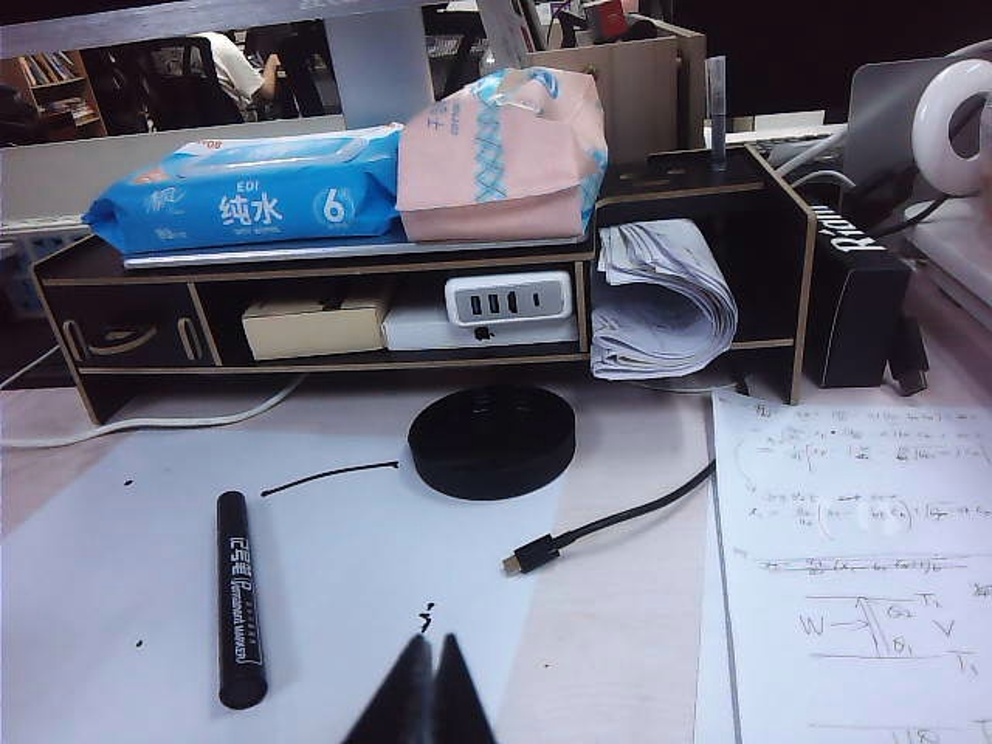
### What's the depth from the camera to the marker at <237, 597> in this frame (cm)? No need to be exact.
The camera is 32 centimetres from the marker at <237, 597>.

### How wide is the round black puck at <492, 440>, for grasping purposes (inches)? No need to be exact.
Close to 4 inches.

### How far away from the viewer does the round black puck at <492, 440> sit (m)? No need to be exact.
It's roughly 0.42 metres from the lens.

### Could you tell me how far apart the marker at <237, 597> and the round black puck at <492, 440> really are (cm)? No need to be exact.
Somewhere around 16 centimetres.

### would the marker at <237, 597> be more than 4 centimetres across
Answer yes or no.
No.

